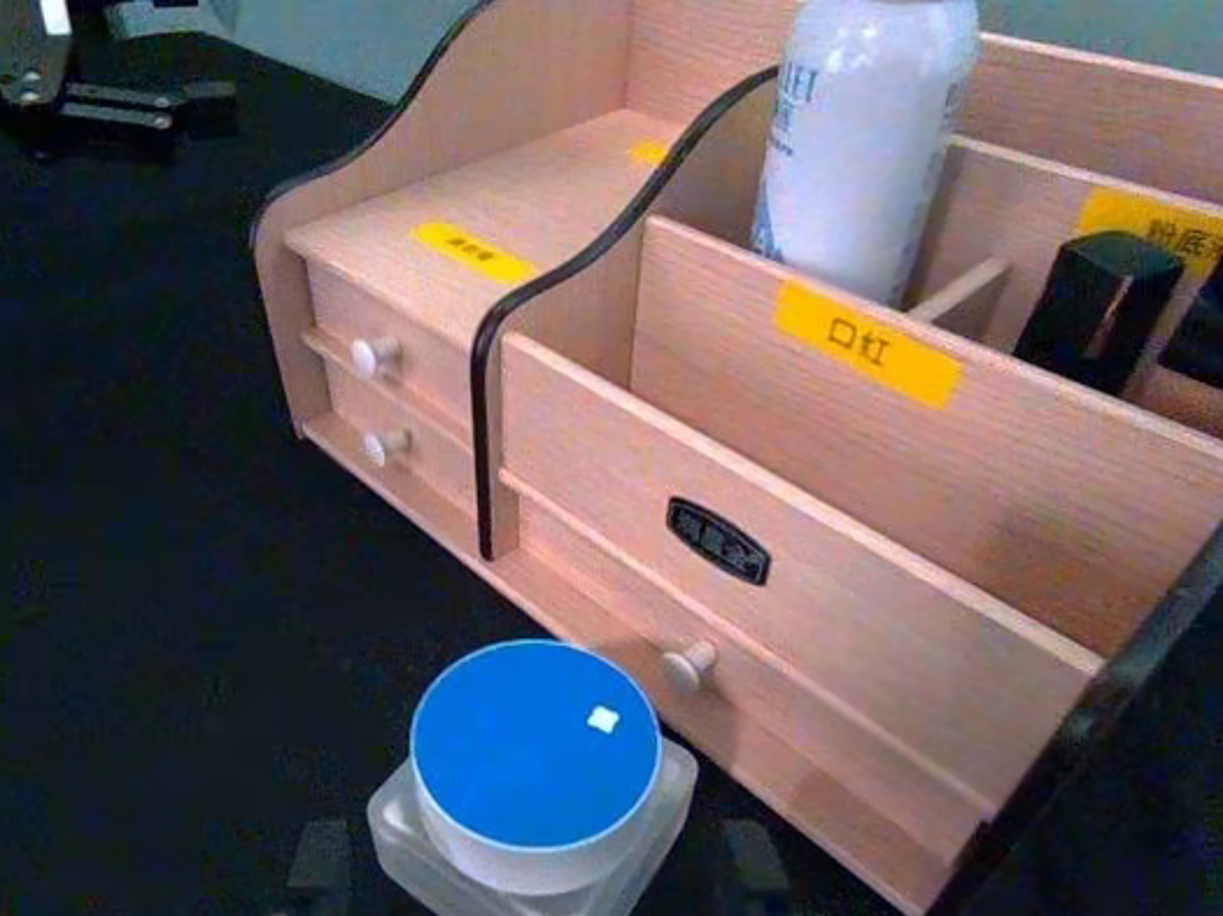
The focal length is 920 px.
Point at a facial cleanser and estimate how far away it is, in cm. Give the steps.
Pixel: (867, 129)
Edge pixels: (774, 106), (944, 157)
Size in pixels = √((944 - 774)² + (157 - 106)²) = 177 px
Physical size ≈ 4.3 cm
Depth = focal length × physical size / size in pixels = 920 × 4.3 / 177 = 22.4 cm
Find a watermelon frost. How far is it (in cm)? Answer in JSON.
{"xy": [536, 756], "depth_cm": 19.4}
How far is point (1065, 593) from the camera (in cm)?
21.9
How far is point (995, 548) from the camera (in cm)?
22.8
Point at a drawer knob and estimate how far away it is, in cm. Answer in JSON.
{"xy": [688, 665], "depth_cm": 24.5}
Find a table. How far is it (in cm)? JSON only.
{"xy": [33, 586], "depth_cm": 31.4}
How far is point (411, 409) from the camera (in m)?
0.303
